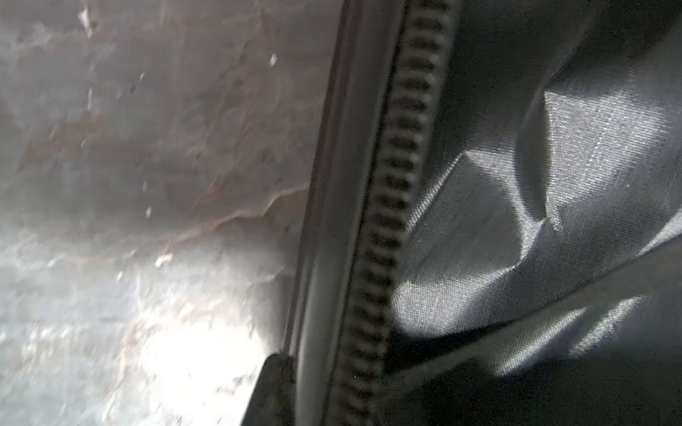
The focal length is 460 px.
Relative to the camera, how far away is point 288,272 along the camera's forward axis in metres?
0.149

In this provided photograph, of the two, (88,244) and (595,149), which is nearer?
(88,244)

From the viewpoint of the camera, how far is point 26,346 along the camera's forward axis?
134 millimetres

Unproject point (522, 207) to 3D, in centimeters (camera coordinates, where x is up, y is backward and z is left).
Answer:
(0.3, -15.5, -5.8)

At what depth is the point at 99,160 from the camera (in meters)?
0.126

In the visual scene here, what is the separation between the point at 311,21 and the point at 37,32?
0.075 meters

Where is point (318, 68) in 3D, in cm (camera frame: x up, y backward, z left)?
(4.1, -13.5, 0.7)

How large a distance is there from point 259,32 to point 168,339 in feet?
0.296

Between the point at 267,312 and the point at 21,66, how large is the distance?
0.096 metres

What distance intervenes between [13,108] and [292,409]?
10.2 cm

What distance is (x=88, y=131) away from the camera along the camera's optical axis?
12.3 centimetres

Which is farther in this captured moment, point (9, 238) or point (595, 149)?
point (595, 149)

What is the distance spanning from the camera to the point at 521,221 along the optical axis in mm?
156

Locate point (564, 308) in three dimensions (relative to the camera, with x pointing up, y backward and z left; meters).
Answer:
(-0.028, -0.170, -0.074)

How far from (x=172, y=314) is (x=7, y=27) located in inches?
3.45

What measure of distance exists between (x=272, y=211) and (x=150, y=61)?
54 millimetres

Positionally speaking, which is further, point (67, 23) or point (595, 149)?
point (595, 149)

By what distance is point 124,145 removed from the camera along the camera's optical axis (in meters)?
0.126

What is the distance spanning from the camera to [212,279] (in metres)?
0.143

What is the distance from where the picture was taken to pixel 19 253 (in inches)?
4.99

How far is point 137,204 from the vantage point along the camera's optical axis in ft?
0.432
